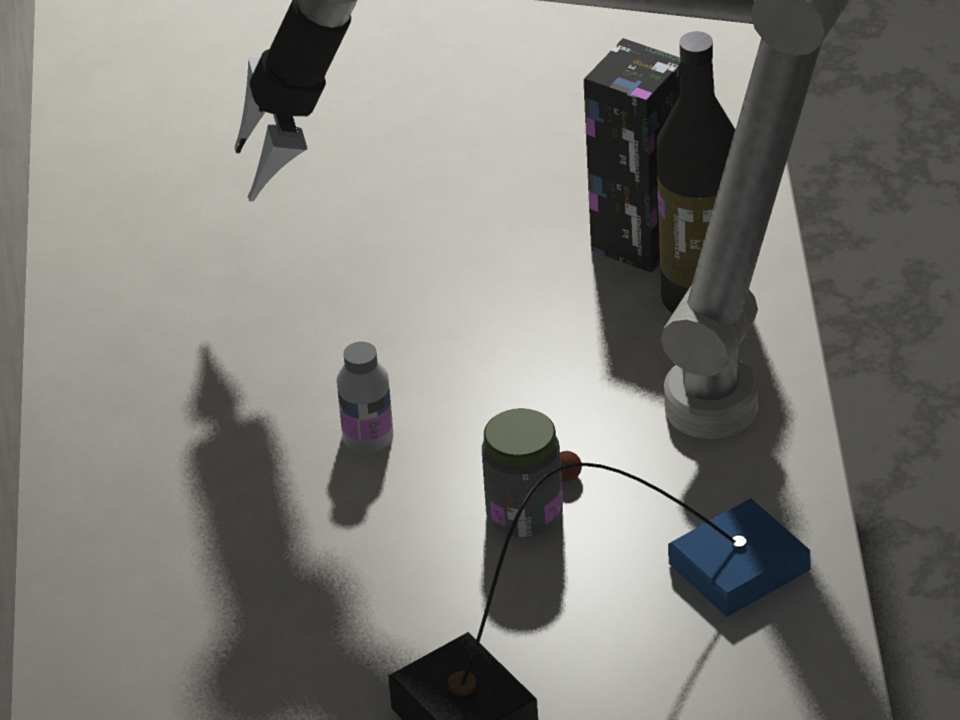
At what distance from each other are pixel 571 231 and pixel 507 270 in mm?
82

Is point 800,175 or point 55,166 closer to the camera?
point 55,166

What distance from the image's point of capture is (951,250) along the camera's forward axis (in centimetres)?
491.6

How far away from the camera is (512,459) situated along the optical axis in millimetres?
3512

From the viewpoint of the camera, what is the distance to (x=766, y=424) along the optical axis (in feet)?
12.04

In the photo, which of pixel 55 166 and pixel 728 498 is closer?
pixel 728 498

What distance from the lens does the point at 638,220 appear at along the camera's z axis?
3.80 metres

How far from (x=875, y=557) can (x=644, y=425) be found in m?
0.92

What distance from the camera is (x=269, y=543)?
11.777 ft

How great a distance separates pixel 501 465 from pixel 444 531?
102mm

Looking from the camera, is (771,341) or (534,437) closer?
(534,437)

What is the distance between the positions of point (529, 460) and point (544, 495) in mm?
46

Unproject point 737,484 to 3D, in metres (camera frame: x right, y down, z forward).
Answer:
(0.231, 0.112, 3.614)

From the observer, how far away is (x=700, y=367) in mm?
3608

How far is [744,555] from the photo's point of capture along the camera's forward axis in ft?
11.50

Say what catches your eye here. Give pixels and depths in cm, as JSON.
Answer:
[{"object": "bottle", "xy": [364, 400], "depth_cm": 362.7}, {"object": "jar", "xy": [517, 468], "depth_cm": 352.0}]

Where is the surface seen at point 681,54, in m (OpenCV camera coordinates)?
(0.181, -0.274, 3.610)

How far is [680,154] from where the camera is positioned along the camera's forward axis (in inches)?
144.00
